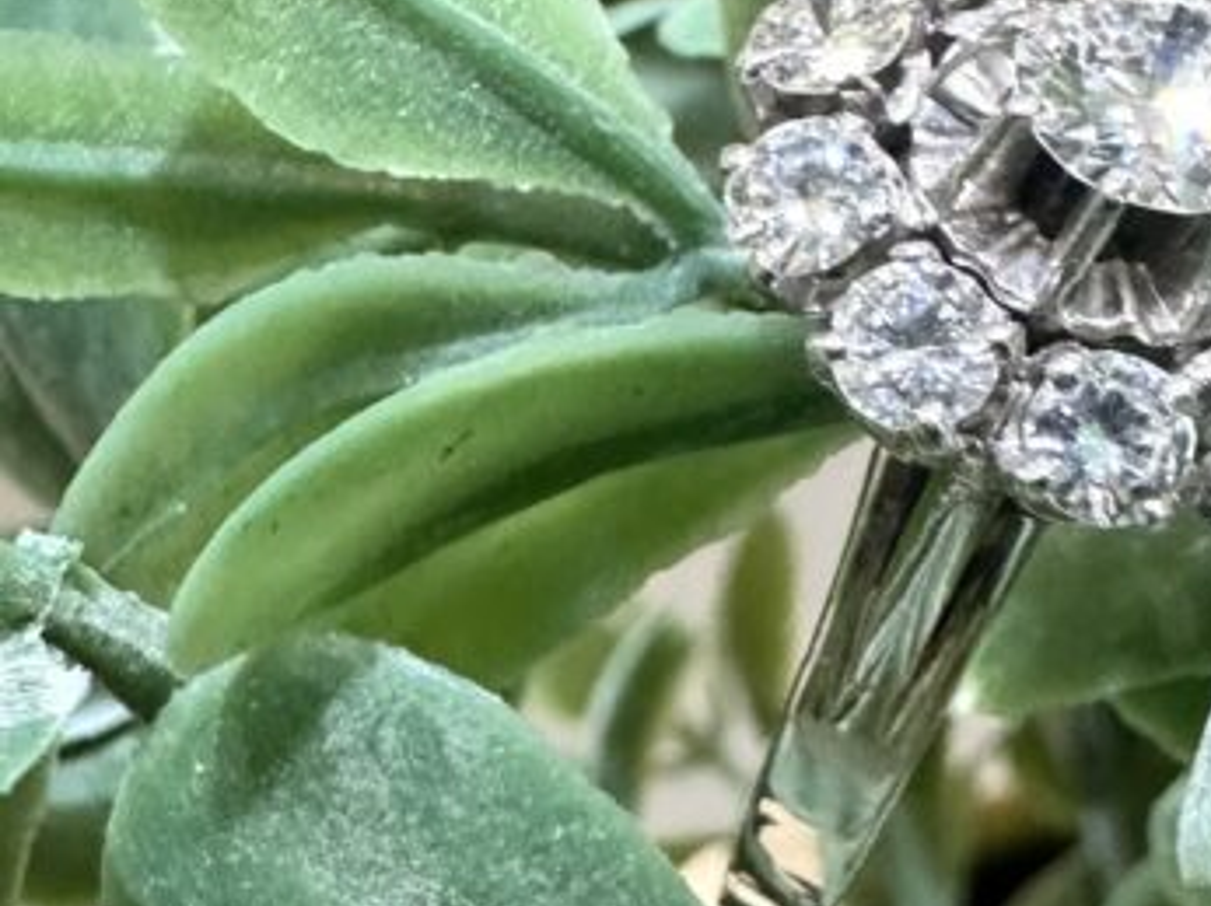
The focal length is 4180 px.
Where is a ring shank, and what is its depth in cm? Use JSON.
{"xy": [873, 687], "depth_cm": 10.4}
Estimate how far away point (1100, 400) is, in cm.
9.1
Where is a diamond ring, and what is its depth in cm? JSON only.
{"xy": [1051, 292], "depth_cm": 9.3}
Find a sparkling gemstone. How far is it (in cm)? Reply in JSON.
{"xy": [1156, 99], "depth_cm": 9.2}
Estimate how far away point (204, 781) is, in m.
0.090
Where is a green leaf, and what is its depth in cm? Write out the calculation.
Pixel: (484, 463)
Endpoints: (176, 596), (799, 330)
Apparent size = √((799 − 176)² + (596 − 330)²) = 677 px
True size ≈ 1.4 cm
Distance from the camera = focal length × true size / apparent size = 4180 × 1.4 / 677 = 8.6 cm
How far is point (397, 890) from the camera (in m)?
0.089
